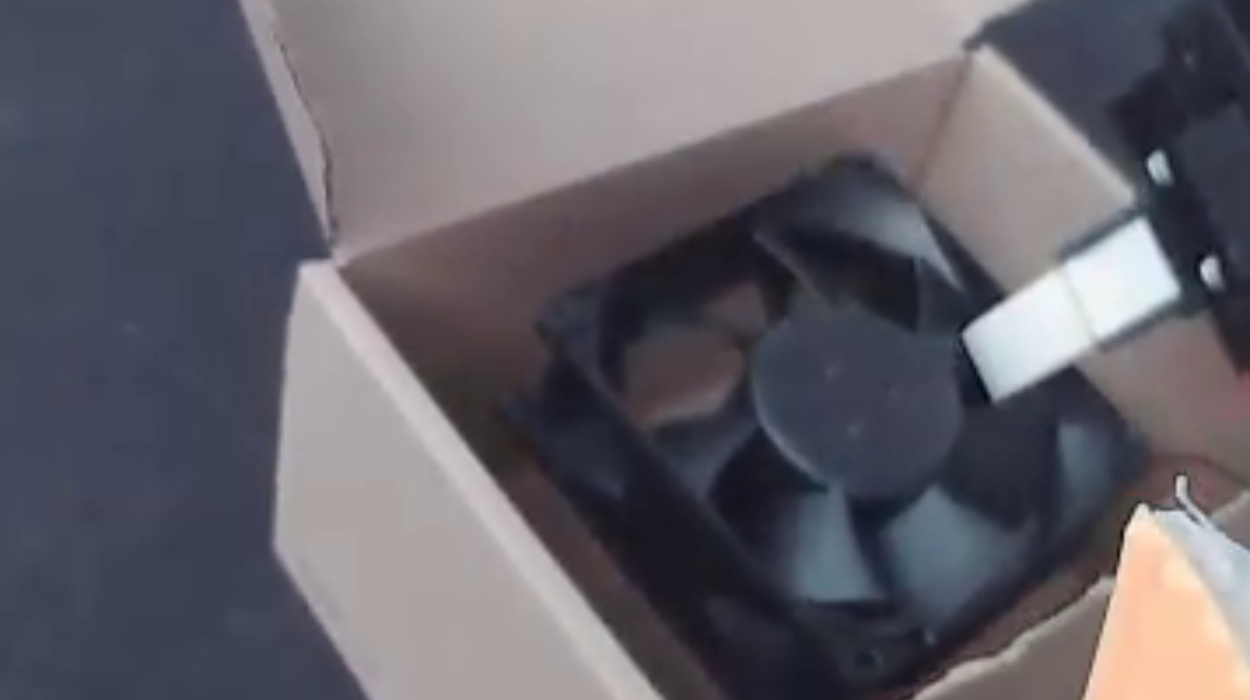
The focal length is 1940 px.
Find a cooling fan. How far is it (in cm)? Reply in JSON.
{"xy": [761, 411], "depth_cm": 35.8}
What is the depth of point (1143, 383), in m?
0.396
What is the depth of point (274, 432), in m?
0.434
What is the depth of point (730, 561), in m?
0.358
